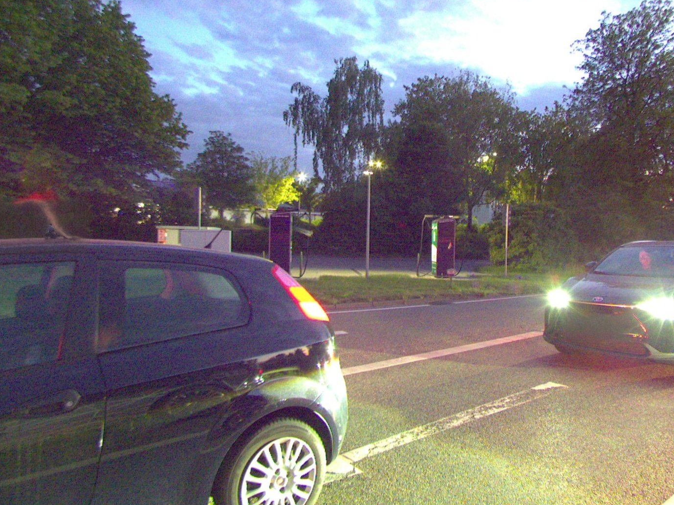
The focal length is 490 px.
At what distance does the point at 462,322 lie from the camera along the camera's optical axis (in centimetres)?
928

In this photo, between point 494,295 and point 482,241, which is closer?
point 494,295

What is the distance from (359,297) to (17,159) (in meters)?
13.6

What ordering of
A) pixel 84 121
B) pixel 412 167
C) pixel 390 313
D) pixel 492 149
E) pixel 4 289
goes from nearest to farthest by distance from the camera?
1. pixel 4 289
2. pixel 390 313
3. pixel 84 121
4. pixel 412 167
5. pixel 492 149

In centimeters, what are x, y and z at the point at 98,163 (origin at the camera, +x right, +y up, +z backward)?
(-1090, 396, -2329)

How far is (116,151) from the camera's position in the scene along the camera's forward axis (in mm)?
20761

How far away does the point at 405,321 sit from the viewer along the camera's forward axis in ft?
30.2

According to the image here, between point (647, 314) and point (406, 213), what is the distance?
3157 centimetres

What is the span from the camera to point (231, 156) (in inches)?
1917

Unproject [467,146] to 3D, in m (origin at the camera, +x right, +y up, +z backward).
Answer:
(12.21, 9.49, -44.02)

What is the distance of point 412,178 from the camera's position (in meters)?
36.3

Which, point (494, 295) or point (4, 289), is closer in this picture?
point (4, 289)

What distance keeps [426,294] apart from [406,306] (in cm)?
157

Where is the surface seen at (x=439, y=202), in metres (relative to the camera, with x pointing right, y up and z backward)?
(7.96, 3.70, -37.03)

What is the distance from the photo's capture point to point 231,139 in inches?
1875

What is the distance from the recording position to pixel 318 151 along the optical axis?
35977 millimetres

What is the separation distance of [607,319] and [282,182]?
69470mm

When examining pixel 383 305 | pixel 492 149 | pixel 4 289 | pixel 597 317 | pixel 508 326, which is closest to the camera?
pixel 4 289

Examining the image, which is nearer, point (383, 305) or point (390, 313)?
point (390, 313)

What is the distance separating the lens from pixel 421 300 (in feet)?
40.3

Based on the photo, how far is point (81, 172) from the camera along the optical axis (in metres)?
23.5

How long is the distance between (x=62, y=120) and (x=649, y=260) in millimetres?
22936

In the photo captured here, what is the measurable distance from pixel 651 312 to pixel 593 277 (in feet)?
4.05
